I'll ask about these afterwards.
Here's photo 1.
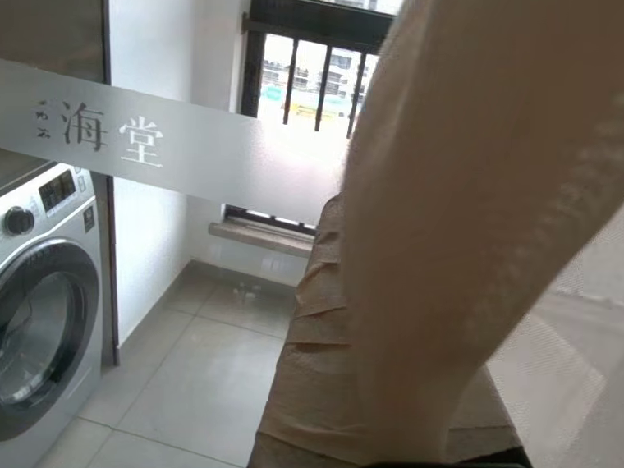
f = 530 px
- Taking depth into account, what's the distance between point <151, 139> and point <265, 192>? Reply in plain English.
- distance from point <151, 139> to point <265, 192> is roughly 10.0 centimetres
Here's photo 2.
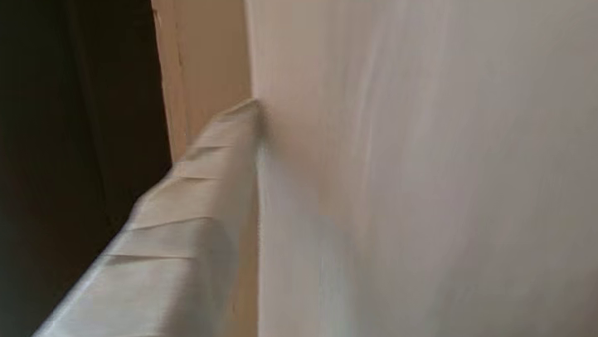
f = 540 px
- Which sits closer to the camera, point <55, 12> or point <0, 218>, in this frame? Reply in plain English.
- In this photo, of point <55, 12> and point <0, 218>, the one closer to the camera is point <55, 12>.
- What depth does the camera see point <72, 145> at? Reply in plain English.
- Point <72, 145> lies at roughly 33.3 centimetres from the camera.
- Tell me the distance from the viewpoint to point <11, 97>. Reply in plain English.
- Point <11, 97> sits 30.6 centimetres from the camera.
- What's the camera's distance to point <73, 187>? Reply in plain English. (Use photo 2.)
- The distance between the camera and point <73, 187> comes out to 35.0 centimetres.
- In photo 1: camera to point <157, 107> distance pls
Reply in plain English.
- In camera coordinates, point <157, 107> has a depth of 41.3 centimetres.
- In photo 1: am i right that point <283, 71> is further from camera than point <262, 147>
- Yes
